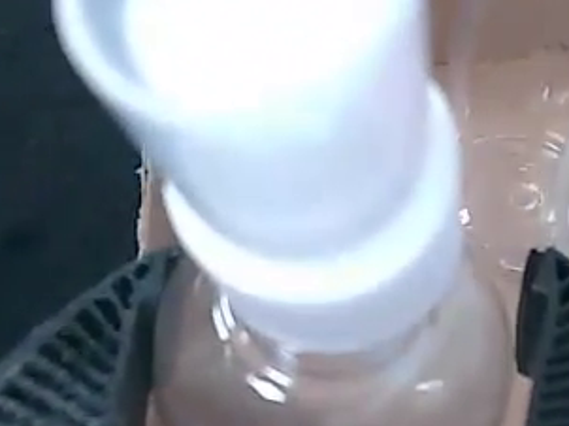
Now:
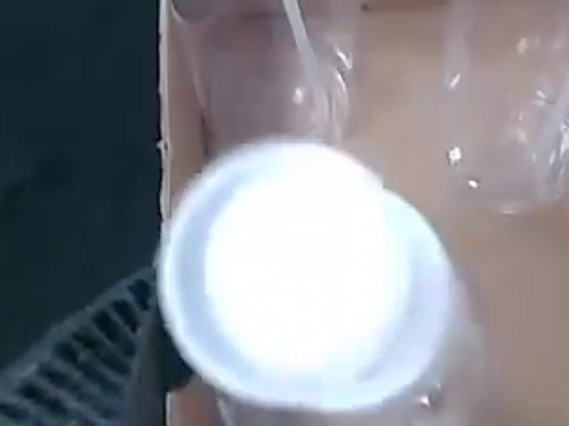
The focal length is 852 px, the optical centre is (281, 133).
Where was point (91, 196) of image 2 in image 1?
[67, 260]
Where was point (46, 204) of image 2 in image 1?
[17, 267]
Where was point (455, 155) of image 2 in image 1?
[464, 216]
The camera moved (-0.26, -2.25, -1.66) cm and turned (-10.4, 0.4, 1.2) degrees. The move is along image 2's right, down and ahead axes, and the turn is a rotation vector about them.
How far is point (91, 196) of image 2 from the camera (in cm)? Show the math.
Same point in image 1: (67, 260)
Lens distortion: small
With the camera's turn undone = (67, 260) rotated by (10.4, -0.4, -1.2) degrees = (64, 109)
Shift in y = 109 − 196 = -87 px
Pixels from centre = 109 − 133 = -24 px
Depth = (focal length × move down − pixels from centre × move ahead) ÷ shift = (852 × (-2.25) − (-24) × (-1.66)) ÷ (-87) = (-1917 − 39.84) ÷ (-87) = -1956.84 ÷ (-87) = 22.5 cm
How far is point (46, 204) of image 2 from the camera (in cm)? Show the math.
Same point in image 1: (17, 267)
Lens distortion: small
With the camera's turn undone = (17, 267) rotated by (10.4, -0.4, -1.2) degrees = (15, 117)
Shift in y = 117 − 204 = -87 px
Pixels from centre = 117 − 133 = -16 px
Depth = (focal length × move down − pixels from centre × move ahead) ÷ shift = (852 × (-2.25) − (-16) × (-1.66)) ÷ (-87) = (-1917 − 26.56) ÷ (-87) = -1943.56 ÷ (-87) = 22.3 cm
